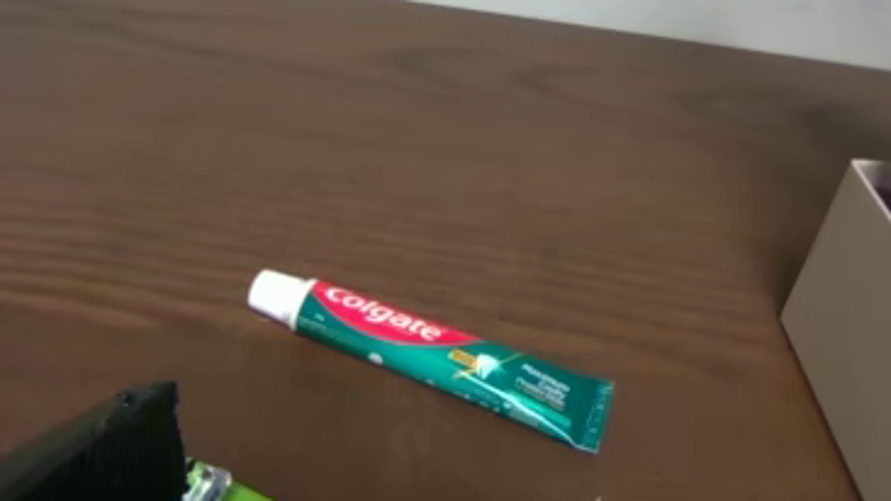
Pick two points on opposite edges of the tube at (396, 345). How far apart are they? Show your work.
Real size ≈ 14.6 cm
Edges: (248, 294), (605, 418)
Apparent size = √((605 - 248)² + (418 - 294)²) = 378 px
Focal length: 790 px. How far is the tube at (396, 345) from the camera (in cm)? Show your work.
Depth = focal length × real size / apparent size = 790 × 14.6 / 378 = 30.5 cm
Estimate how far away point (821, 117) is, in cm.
55.9
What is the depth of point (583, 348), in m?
0.34
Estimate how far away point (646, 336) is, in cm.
34.7
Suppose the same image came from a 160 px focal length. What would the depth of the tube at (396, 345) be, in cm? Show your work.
Depth = focal length × real size / apparent size = 160 × 14.6 / 378 = 6.2 cm
